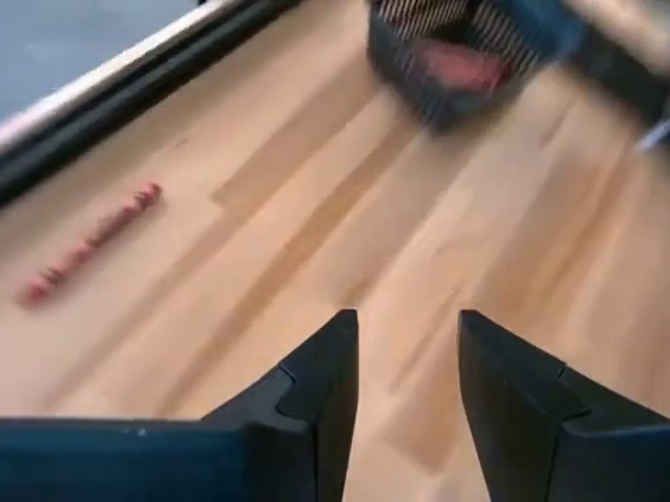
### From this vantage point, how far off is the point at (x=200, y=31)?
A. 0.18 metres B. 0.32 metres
B

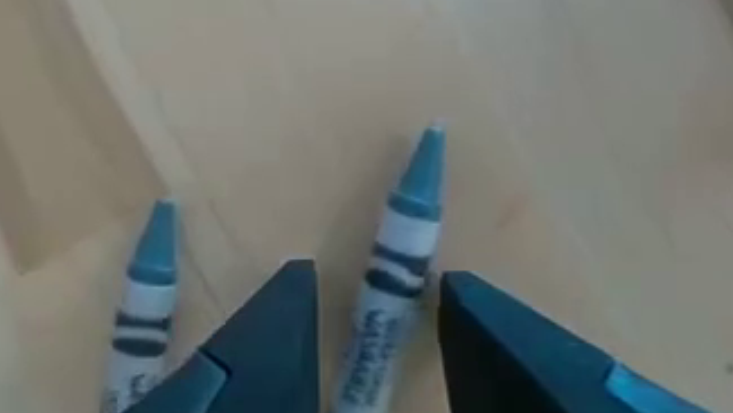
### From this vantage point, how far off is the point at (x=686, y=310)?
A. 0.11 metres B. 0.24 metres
A

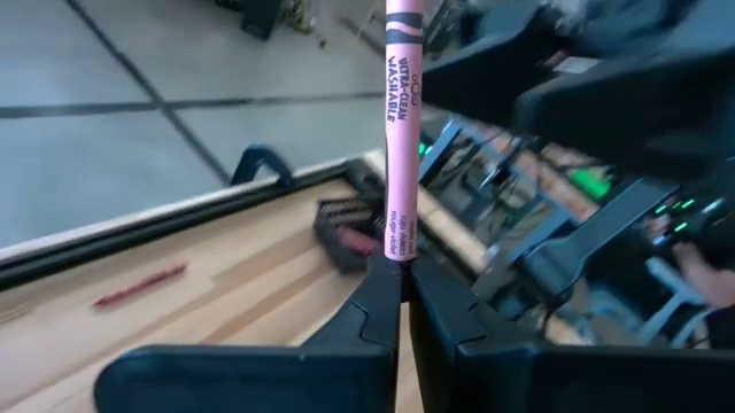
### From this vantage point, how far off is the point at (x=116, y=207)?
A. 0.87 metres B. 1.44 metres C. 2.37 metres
B

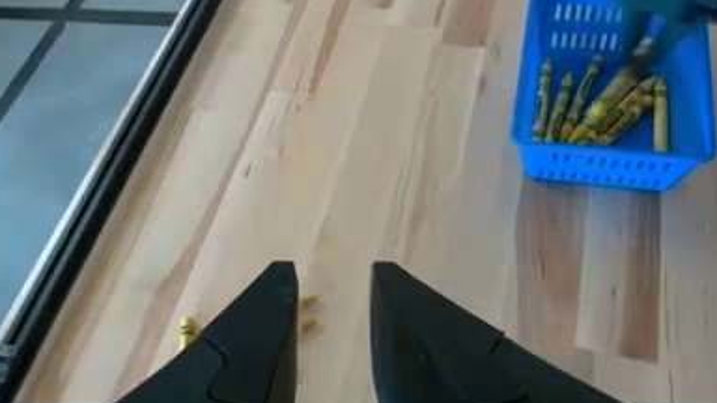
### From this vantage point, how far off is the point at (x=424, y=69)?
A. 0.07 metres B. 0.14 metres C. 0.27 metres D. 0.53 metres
D

